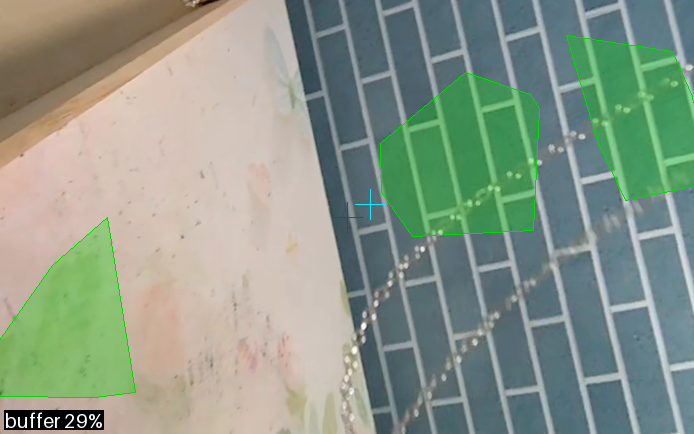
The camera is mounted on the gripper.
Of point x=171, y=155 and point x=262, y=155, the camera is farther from point x=262, y=155.
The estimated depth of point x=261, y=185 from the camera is 46.9 centimeters.
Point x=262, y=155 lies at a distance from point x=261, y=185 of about 2.7 centimeters.
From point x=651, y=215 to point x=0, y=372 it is 56.1 centimeters.
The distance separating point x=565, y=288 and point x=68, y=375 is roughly 49.6 centimeters.
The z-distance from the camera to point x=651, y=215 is 58.7 centimeters.
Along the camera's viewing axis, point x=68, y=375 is 26.2 centimeters out.
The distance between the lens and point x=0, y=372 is 23.3 centimeters.
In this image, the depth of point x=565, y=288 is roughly 62.2 centimeters.
